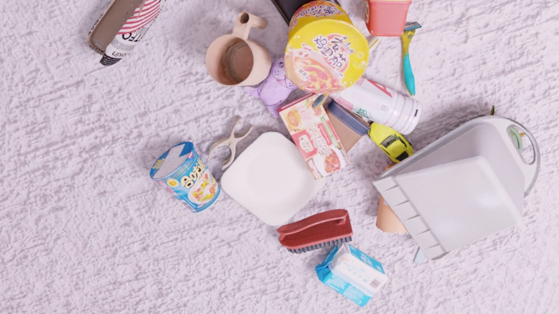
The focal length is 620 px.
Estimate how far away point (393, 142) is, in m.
1.146
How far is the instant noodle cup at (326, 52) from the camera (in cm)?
102.8
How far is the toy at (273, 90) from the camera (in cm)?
109.7
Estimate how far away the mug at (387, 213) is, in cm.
118.8
